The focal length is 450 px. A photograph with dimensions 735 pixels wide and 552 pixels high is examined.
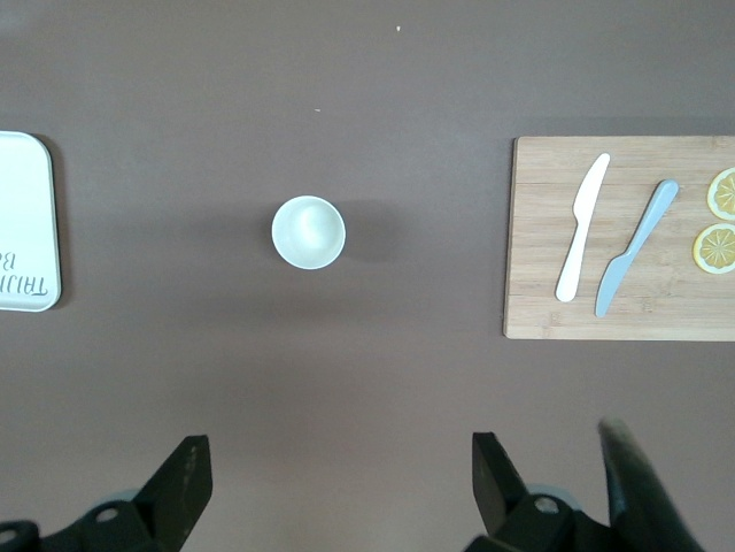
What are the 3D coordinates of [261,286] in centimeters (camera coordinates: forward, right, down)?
(55.6, -13.6, 1.1)

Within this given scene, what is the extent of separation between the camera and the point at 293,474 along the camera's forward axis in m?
0.602

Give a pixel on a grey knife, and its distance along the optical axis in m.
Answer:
(634, 247), 0.515 m

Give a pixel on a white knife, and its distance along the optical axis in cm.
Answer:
(581,227), 51.1 cm

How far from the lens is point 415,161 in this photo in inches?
20.51

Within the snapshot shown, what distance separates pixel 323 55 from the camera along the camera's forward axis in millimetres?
503

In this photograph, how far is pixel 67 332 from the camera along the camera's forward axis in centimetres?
57.7

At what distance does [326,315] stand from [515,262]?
0.779ft

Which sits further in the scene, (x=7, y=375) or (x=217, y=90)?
(x=7, y=375)

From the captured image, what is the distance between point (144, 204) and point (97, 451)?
1.150 ft

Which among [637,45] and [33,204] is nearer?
[637,45]

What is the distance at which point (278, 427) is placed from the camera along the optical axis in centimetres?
59.0

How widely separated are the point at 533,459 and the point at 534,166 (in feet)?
1.235

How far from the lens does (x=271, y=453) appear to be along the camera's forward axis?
59.8 centimetres

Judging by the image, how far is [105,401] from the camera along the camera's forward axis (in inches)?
23.36

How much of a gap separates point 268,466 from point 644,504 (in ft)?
1.879

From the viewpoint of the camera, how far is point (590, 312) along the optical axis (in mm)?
532

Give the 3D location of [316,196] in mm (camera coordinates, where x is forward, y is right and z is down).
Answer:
(533, -64, -98)
